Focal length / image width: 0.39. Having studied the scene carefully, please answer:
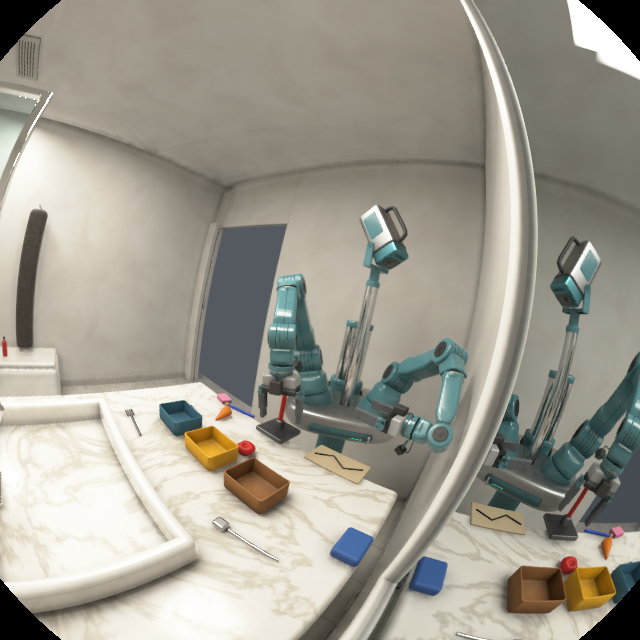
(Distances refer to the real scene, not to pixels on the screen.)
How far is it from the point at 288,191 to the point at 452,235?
159.4cm

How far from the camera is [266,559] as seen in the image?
282 mm

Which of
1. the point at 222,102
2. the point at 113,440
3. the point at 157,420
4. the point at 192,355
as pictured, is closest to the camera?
the point at 113,440

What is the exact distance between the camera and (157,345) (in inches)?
99.60

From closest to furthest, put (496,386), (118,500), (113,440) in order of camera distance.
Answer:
(496,386) < (118,500) < (113,440)

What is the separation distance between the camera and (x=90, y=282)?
170.2 cm

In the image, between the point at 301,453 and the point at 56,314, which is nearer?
the point at 301,453

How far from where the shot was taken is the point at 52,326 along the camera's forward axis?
139.0 cm

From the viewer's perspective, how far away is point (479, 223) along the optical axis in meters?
1.34

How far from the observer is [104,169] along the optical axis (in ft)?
4.81

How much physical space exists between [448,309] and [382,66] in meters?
1.50

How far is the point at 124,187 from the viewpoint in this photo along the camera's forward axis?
1.73 meters

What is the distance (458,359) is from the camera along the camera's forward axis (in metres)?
0.65

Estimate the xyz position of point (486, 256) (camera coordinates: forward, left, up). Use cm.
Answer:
(106.3, -86.8, 33.1)

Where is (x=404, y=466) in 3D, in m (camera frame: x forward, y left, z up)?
(1.526, -0.619, -1.074)

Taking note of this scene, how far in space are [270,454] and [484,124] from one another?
191.7 cm

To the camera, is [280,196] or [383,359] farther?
[280,196]

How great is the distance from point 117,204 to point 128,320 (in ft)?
4.12

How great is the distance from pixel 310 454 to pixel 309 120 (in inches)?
76.25

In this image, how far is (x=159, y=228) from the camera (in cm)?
223.5

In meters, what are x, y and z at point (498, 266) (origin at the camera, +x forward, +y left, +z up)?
(0.607, -0.543, 0.163)

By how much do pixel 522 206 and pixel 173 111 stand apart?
89.44 inches
